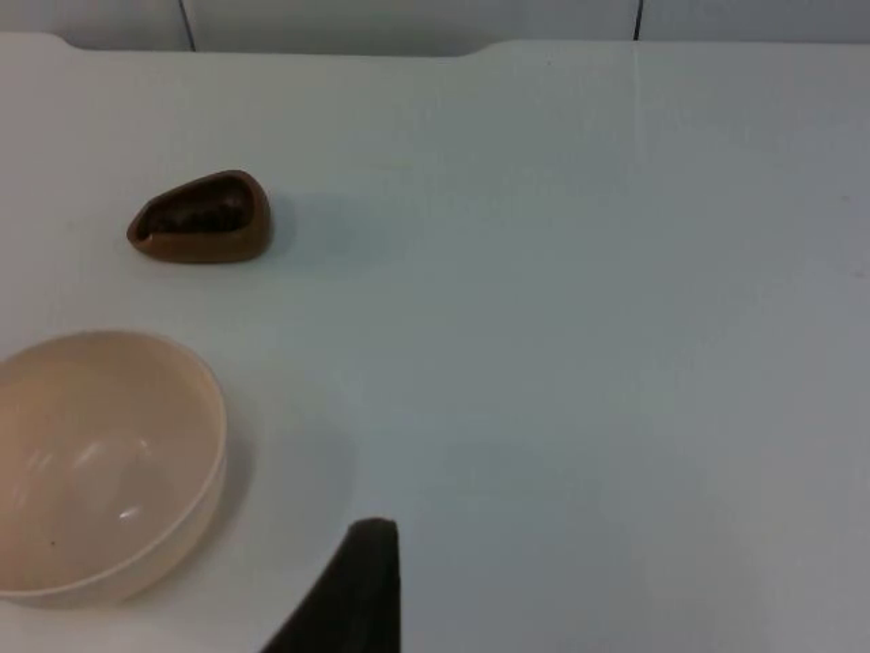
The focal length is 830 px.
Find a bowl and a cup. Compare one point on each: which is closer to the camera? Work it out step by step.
Bowl: pixel (102, 463), depth: about 46.1 cm
Cup: pixel (200, 218), depth: about 56.7 cm
Depths: 46.1 < 56.7
Answer: bowl
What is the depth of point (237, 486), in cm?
44.8
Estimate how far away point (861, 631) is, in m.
0.385
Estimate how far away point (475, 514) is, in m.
0.432
